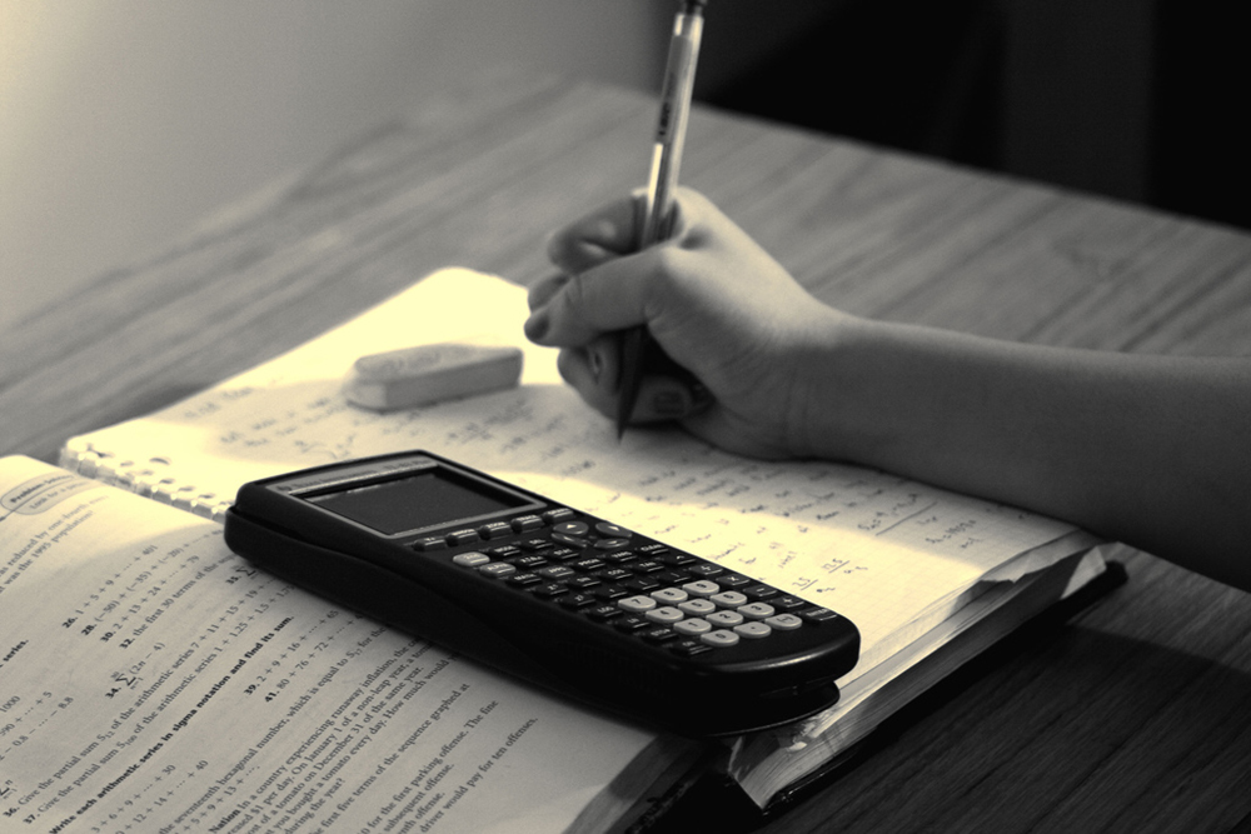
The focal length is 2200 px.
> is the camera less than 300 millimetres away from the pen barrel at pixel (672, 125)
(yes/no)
No
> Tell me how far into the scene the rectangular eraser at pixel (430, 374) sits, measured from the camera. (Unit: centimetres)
Around 70.9 centimetres.
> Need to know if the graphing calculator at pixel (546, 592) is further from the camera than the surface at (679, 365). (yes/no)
No
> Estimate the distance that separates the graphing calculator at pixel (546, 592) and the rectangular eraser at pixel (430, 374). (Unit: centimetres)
Roughly 16.9 centimetres.
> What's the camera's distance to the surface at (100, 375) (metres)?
The camera is 0.756 metres from the surface at (100, 375).
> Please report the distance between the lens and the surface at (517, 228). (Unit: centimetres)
Maybe 88.6 centimetres.
